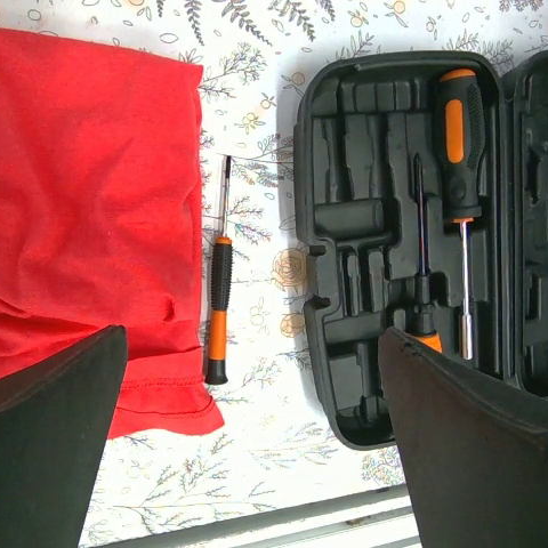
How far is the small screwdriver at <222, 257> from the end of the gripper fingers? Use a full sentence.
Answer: The straight-line distance between the gripper tips and the small screwdriver at <222, 257> is 5.2 inches.
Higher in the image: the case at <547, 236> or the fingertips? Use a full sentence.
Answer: In the image, the case at <547, 236> appears higher than the fingertips.
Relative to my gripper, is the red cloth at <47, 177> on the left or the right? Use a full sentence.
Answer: Relative to the gripper, the red cloth at <47, 177> is on the left.
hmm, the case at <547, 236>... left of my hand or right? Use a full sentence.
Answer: Relative to the gripper, the case at <547, 236> is on the right.
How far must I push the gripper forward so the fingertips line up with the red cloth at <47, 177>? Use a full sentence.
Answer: In the pointing direction, the distance still to close between the jaws and the red cloth at <47, 177> is 4.2 inches.
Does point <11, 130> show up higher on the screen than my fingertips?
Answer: Yes.
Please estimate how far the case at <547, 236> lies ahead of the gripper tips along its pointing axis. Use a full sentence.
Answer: The case at <547, 236> lies ahead of the gripper tips, along the gripper axis, by 6.5 inches.
